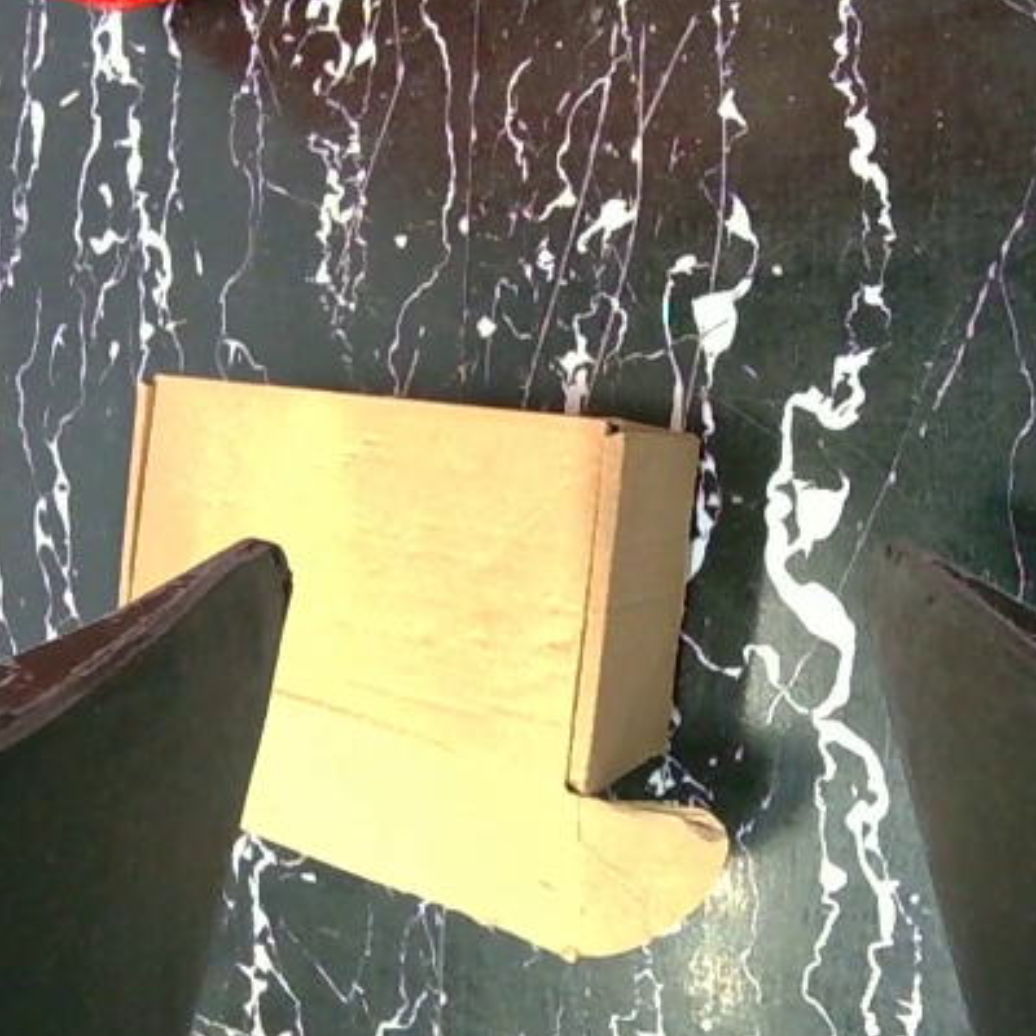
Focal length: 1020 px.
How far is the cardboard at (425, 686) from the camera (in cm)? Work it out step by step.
Physical size: about 13.7 cm
Edges: (406, 889), (453, 405)
Size in pixels = sqrt((453 - 406)^2 + (889 - 405)^2) = 486 px
Distance from the camera = focal length * physical size / size in pixels = 1020 * 13.7 / 486 = 28.8 cm
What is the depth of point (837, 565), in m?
0.274
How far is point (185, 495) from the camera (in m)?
0.323
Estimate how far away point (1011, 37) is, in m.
0.260
